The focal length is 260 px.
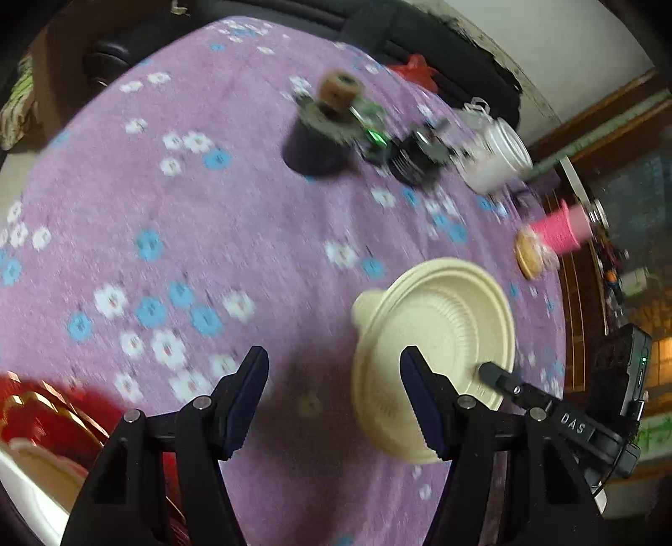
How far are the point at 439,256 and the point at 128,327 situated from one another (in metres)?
0.28

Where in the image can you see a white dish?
(24, 482)

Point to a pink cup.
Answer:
[563,226]

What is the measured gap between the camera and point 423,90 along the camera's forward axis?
0.36 m

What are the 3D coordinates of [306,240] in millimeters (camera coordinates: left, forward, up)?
(22, 201, 34)

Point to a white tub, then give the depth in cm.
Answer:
[495, 159], 27.5 cm

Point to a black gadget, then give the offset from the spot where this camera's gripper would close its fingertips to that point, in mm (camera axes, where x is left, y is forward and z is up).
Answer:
(416, 159), offset (-86, 109, 164)

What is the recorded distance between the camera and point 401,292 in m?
0.15

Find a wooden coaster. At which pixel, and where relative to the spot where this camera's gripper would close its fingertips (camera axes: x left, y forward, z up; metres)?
(527, 256), offset (-0.323, 0.211, 0.079)

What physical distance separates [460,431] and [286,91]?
33.4cm

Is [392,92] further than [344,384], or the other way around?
[392,92]

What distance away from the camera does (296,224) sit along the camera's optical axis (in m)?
0.20

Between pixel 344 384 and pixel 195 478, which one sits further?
pixel 344 384

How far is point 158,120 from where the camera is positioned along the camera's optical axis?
0.16 metres

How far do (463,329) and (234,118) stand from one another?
0.27 metres

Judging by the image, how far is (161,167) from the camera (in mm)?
159

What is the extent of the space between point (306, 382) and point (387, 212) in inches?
6.78

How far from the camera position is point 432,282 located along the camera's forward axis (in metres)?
0.16

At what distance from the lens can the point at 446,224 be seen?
27.8cm

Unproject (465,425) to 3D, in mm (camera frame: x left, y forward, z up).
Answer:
(-41, 63, -44)

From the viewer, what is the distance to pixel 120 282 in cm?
13.1

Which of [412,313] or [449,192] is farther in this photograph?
[449,192]

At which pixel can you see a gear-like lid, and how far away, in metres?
(323,135), 0.175 metres
